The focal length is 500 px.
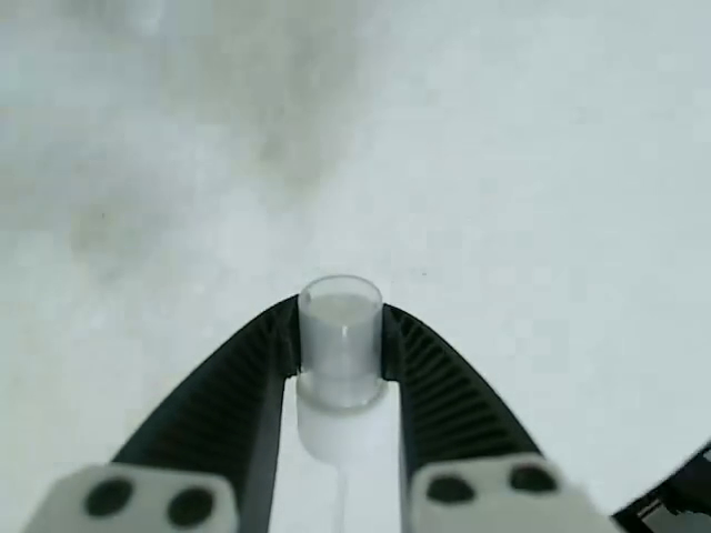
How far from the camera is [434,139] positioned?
0.168 metres

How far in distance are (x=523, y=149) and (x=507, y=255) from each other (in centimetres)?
4.4

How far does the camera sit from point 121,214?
152mm

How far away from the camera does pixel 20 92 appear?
127 mm

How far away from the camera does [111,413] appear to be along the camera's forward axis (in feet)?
0.598

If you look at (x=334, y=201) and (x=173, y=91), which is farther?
(x=334, y=201)

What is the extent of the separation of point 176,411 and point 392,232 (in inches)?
4.20

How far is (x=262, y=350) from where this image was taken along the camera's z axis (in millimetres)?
110

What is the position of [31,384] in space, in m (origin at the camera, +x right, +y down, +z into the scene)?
(-0.112, 0.040, 0.168)

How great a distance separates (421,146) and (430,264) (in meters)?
0.048

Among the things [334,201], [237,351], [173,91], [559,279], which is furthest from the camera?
[559,279]

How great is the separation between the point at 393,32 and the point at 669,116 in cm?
11.4

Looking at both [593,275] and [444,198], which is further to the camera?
[593,275]

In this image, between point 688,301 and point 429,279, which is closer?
point 429,279

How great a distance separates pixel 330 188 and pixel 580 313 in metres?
0.140

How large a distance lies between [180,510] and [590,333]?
218mm

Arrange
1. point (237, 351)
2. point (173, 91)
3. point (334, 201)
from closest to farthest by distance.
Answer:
point (237, 351)
point (173, 91)
point (334, 201)

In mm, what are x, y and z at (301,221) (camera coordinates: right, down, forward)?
(-22, -15, 169)

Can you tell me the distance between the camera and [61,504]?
71 millimetres

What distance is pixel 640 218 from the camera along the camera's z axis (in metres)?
0.213

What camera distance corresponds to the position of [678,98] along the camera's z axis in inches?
7.30

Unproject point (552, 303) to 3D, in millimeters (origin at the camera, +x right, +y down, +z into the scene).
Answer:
(84, 17, 227)

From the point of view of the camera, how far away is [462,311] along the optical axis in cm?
21.3
